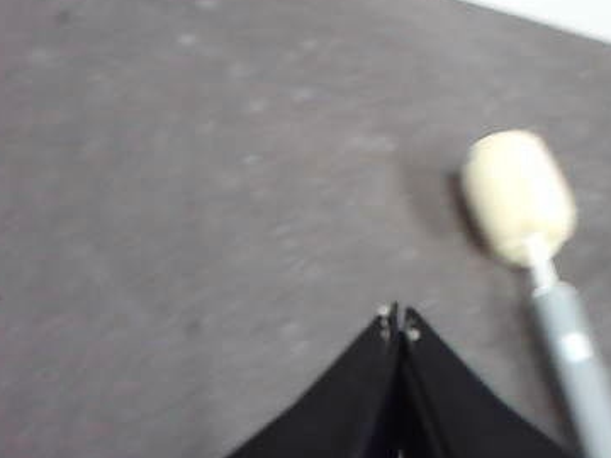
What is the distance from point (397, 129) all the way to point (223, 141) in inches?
5.33

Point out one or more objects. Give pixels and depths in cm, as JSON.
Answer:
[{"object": "brush", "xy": [542, 282], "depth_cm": 39.5}]

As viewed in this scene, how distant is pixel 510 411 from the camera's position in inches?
3.69

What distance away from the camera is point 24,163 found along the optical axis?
36.5 centimetres

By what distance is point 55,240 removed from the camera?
1.094 feet

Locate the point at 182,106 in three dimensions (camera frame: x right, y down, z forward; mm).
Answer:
(-70, -71, 449)

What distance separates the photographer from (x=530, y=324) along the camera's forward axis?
389 mm

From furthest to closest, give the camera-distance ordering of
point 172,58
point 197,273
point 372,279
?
point 172,58 > point 372,279 > point 197,273

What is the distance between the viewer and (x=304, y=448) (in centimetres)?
8.8

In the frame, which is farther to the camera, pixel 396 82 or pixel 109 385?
pixel 396 82

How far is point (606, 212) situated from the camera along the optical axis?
1.692 feet

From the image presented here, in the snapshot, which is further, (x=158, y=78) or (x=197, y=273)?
(x=158, y=78)

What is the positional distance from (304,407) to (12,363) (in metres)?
0.209

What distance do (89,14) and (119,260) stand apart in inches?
9.12

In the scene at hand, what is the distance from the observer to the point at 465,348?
359mm

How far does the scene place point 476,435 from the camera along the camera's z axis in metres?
0.088

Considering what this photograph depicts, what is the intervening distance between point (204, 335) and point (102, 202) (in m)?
0.086

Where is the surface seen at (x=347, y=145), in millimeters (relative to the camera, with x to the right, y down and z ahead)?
(25, -52, 475)
